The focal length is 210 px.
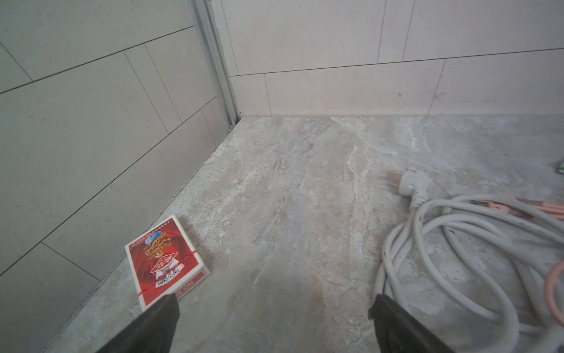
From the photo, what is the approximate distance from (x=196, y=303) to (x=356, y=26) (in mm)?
414

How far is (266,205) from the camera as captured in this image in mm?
255

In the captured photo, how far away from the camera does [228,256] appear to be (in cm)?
21.2

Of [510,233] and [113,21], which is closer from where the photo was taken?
[510,233]

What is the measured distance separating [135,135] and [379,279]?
1.129 feet

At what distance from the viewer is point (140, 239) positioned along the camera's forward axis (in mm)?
221

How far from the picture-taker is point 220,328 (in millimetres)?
165

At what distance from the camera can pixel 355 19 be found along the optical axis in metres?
0.335

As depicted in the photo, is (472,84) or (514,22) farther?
(472,84)

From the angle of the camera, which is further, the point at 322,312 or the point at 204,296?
the point at 204,296

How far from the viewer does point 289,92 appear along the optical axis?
434 millimetres

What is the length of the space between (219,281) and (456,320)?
190 millimetres

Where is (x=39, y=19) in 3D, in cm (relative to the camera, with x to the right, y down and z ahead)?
(-23.7, -14.5, 20.0)

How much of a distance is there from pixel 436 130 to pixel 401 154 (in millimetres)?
79

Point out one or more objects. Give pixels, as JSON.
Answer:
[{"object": "coiled grey cord", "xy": [452, 246]}]

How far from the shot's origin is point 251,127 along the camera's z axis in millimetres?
415

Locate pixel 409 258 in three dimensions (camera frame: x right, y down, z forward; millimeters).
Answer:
(112, 67, 182)

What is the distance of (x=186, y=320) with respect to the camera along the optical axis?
6.82 inches
